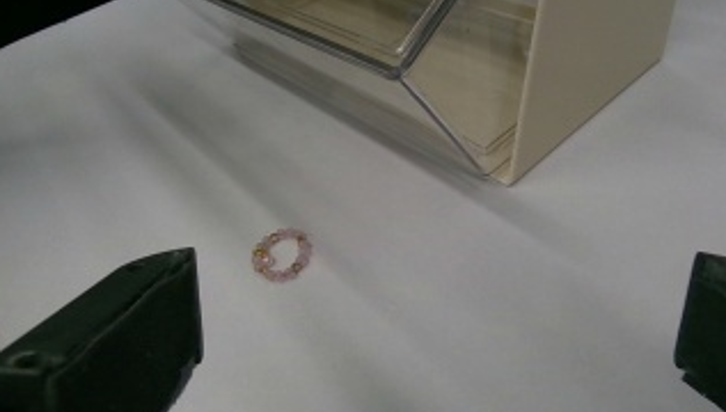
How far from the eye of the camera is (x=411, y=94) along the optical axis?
167 millimetres

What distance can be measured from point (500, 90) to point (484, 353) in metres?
0.153

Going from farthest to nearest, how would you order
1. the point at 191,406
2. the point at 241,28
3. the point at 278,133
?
the point at 241,28 → the point at 278,133 → the point at 191,406

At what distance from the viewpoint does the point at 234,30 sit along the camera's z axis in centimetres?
35.2

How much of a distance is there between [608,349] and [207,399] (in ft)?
0.466

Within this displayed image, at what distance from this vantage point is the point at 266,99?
318 millimetres

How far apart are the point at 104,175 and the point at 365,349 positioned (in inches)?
8.09

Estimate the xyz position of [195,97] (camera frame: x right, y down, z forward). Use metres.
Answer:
(-0.111, -0.072, 0.341)

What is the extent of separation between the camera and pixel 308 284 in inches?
8.20

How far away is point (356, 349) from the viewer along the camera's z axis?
182mm

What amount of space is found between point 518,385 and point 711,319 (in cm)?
9.7

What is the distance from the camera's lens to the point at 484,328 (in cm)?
17.6

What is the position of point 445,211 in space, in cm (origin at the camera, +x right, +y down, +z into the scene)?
(3.7, 0.3, 22.0)

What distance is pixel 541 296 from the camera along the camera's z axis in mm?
180

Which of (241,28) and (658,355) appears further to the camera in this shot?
(241,28)

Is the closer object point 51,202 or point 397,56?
point 397,56

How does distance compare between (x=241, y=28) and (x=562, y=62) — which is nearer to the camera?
(x=562, y=62)

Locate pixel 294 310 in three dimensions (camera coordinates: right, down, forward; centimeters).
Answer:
(-2.7, 4.2, 20.0)

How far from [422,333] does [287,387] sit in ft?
0.172

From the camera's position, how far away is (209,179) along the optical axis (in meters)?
0.274

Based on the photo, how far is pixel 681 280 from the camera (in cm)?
17.2

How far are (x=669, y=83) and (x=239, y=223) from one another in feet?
0.745

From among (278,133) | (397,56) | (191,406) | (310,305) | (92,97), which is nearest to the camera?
(397,56)
